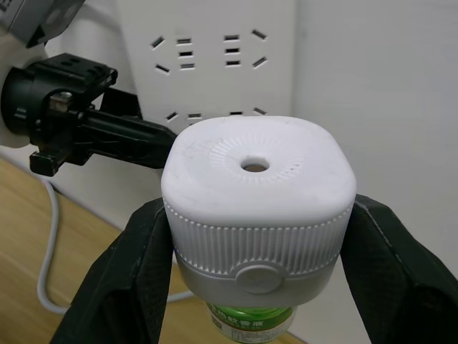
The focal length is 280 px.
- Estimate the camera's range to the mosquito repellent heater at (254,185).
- 8 centimetres
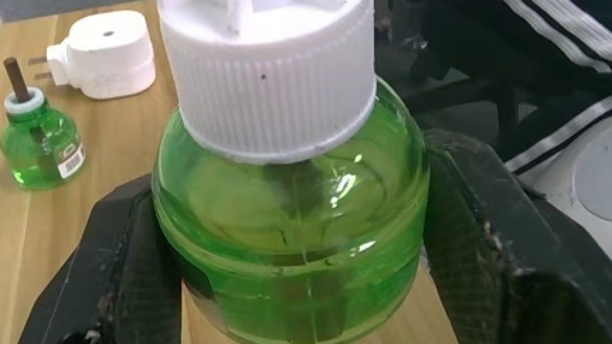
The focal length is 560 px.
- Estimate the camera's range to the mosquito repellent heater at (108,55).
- 38 centimetres
